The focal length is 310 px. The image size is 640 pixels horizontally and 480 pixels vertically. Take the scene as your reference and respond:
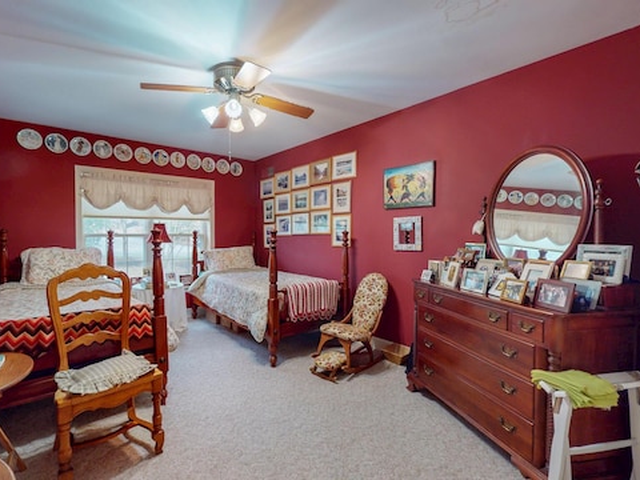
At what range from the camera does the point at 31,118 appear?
3.26 metres

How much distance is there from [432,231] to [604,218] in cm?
124

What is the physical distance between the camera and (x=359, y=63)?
2.44 m

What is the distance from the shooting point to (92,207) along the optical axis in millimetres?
3993

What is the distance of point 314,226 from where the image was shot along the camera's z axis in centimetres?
453

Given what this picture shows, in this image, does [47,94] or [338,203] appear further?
[338,203]

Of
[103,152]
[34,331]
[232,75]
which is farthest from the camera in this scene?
[103,152]

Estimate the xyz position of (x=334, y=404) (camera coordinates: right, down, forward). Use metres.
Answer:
(0.09, 1.29, 2.49)

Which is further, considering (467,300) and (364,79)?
(364,79)

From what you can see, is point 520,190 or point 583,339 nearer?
point 583,339

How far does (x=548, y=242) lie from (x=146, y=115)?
3862mm

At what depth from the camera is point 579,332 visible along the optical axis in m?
1.74

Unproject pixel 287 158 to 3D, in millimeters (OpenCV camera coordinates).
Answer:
(-551, -1291, 4915)

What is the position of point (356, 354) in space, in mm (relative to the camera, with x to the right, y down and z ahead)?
(369, 1241, 3480)

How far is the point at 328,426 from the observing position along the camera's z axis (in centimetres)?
220

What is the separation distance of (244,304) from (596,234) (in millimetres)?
3015

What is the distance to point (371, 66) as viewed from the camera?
2.49 meters

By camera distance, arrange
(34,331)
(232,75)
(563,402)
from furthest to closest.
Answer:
(232,75) → (34,331) → (563,402)

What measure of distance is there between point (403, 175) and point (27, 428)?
3.80 m

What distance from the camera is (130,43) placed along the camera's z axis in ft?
6.49

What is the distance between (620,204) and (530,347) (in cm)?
119

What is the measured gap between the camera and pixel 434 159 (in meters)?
3.22

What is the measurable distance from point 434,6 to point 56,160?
438 cm
